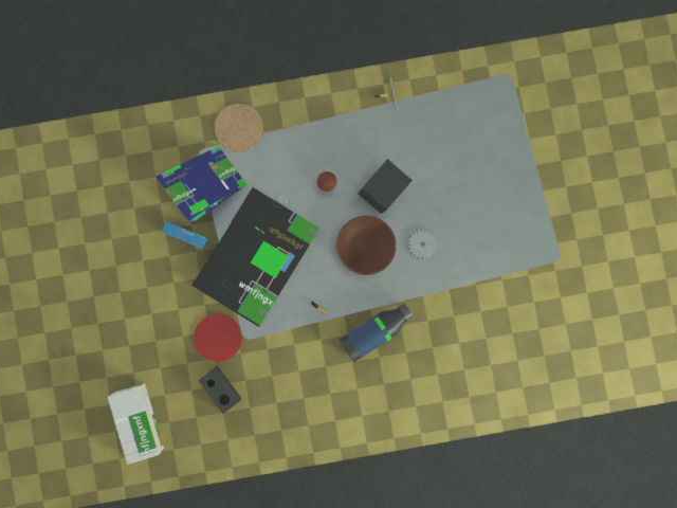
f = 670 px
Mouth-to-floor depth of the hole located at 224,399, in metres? Approx. 0.016 m
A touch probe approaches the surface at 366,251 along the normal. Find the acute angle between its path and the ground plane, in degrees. Approx. 90 deg
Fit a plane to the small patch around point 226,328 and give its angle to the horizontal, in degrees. Approx. 0 deg
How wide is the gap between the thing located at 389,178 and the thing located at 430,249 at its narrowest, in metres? Approx. 0.064 m
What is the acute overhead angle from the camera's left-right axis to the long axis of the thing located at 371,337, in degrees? Approx. 33 deg
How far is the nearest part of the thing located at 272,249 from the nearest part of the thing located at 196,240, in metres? Approx. 0.017 m
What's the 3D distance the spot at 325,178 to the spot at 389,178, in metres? Approx. 0.112 m
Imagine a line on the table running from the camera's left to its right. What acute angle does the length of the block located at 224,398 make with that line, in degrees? Approx. 53 deg
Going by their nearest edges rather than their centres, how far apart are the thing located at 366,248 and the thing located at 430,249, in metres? Approx. 0.031 m
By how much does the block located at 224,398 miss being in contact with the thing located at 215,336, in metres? Approx. 0.007 m
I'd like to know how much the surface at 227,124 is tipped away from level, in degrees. Approx. 0 deg
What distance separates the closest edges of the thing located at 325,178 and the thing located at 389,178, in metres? Approx. 0.041 m
